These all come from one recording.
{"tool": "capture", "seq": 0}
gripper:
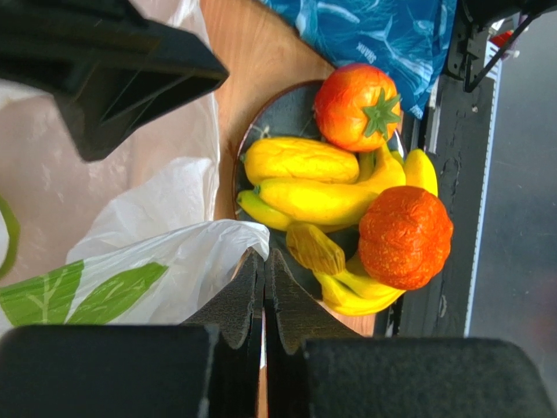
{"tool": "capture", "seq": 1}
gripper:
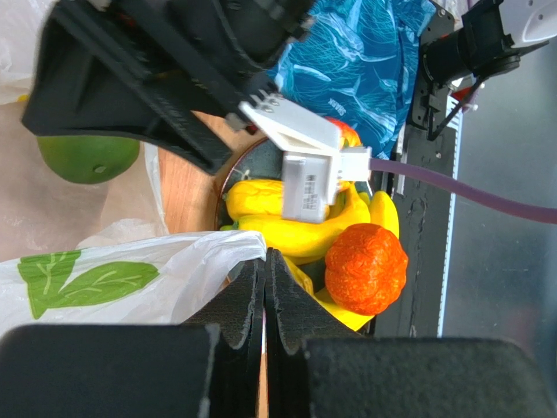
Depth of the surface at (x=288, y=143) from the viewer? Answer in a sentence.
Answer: The range from the camera to the surface at (x=288, y=143) is 19.9 cm.
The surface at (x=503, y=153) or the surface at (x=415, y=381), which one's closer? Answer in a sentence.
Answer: Of the surface at (x=415, y=381) and the surface at (x=503, y=153), the one in front from the camera's view is the surface at (x=415, y=381).
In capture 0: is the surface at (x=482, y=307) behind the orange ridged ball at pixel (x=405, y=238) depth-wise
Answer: yep
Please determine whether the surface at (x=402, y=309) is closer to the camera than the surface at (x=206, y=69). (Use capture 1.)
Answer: nope
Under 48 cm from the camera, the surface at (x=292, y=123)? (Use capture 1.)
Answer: yep
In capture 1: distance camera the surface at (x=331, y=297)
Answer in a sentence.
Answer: The surface at (x=331, y=297) has a depth from the camera of 33.6 cm.
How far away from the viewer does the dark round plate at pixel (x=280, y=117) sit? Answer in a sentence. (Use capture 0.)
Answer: Seen from the camera, the dark round plate at pixel (x=280, y=117) lies at a depth of 34.6 cm.
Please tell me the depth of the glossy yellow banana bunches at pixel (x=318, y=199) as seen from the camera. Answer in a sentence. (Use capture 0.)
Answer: Relative to the camera, the glossy yellow banana bunches at pixel (x=318, y=199) sit at a depth of 29.8 cm.
